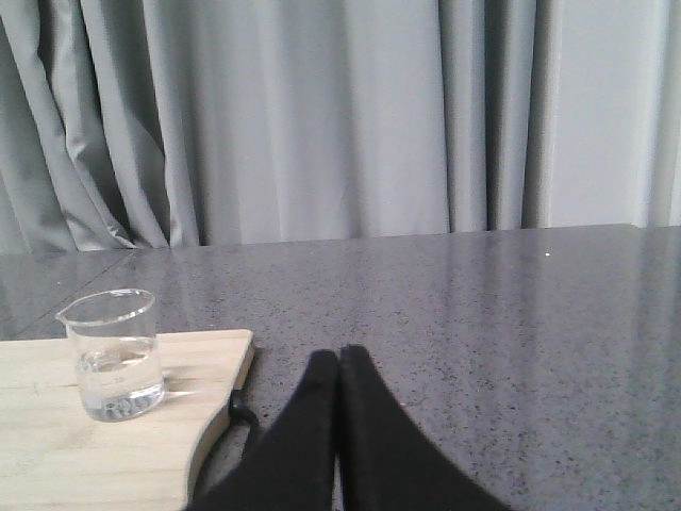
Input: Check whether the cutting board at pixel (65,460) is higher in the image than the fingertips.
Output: No.
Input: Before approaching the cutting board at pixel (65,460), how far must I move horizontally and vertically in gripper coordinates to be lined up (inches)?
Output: Shift 5.4in left and 4.7in down.
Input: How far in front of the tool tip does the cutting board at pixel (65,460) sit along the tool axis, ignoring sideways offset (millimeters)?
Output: About 108mm along the axis.
